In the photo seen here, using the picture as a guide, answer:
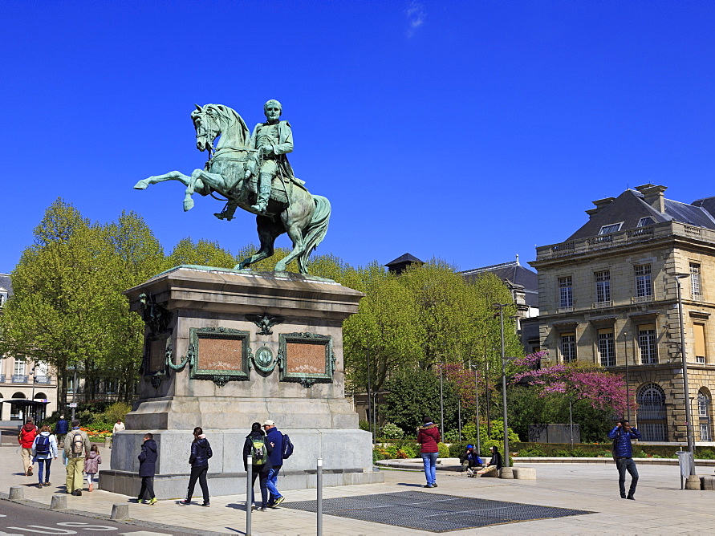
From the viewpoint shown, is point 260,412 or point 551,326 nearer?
point 260,412

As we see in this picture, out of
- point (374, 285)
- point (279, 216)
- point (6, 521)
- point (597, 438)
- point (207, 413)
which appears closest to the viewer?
point (6, 521)

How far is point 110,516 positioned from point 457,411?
39871 mm

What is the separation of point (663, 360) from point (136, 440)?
163 ft

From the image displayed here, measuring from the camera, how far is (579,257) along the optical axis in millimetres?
64672

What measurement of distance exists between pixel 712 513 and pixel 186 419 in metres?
10.0

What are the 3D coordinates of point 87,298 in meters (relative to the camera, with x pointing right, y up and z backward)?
(-15.80, -1.81, -47.07)

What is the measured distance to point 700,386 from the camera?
58.0 meters

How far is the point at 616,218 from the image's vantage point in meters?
65.8

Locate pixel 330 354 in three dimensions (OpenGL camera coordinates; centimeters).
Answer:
(-63, -198, -1849)

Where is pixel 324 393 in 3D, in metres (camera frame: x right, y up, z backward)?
(-0.75, -2.86, -18.32)

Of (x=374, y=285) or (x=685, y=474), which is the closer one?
(x=685, y=474)

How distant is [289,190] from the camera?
1917 centimetres

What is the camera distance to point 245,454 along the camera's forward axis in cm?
1441

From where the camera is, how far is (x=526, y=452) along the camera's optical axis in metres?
40.6

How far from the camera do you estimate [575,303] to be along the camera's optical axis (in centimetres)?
6517

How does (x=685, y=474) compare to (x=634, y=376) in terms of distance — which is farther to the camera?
(x=634, y=376)

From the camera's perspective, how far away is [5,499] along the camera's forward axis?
16.8 m

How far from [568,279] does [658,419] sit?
13.5 m

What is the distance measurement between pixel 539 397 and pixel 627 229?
18.2 meters

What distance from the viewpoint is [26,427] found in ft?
73.5

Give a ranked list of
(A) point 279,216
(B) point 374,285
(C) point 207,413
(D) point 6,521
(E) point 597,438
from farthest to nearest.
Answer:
(B) point 374,285, (E) point 597,438, (A) point 279,216, (C) point 207,413, (D) point 6,521

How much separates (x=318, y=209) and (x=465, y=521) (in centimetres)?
916
